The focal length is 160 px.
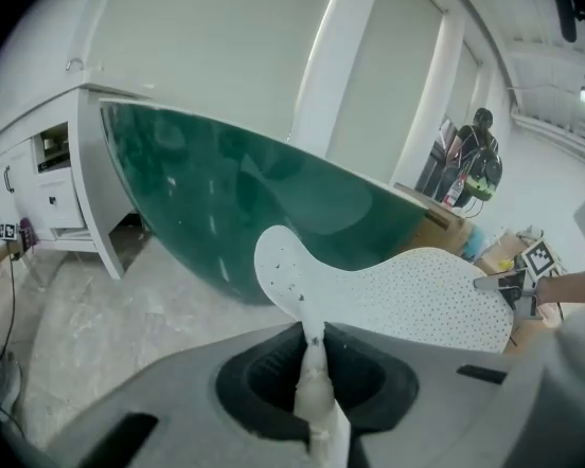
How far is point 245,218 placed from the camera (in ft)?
0.983

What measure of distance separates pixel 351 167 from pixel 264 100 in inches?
31.19

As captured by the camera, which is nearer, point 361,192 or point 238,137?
point 238,137

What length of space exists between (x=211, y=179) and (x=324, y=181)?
200 mm

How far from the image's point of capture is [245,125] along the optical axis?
868 millimetres

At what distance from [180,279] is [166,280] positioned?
0.212 ft

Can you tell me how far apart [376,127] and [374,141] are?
0.111 metres

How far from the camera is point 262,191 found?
0.899 ft

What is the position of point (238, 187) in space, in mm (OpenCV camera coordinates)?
(-90, -77, 261)

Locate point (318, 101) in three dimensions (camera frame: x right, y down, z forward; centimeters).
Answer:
(12.8, -75.9, 76.3)

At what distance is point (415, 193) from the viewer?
738 mm

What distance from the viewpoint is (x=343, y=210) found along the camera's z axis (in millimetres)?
352

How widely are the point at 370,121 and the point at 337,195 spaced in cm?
114.0

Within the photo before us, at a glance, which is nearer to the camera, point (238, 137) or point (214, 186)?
point (238, 137)

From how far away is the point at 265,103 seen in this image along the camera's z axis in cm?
81.9

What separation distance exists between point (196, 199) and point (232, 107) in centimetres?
88.7

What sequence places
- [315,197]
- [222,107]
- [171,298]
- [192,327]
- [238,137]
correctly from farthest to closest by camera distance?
[222,107] > [171,298] > [192,327] > [315,197] > [238,137]

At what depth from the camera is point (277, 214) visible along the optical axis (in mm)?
309

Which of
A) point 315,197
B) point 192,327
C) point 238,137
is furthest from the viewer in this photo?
point 192,327

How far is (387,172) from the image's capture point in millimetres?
1272

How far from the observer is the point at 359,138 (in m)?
1.066

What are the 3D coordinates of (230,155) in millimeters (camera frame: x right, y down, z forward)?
(-94, -118, 224)

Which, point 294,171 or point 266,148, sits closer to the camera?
point 266,148
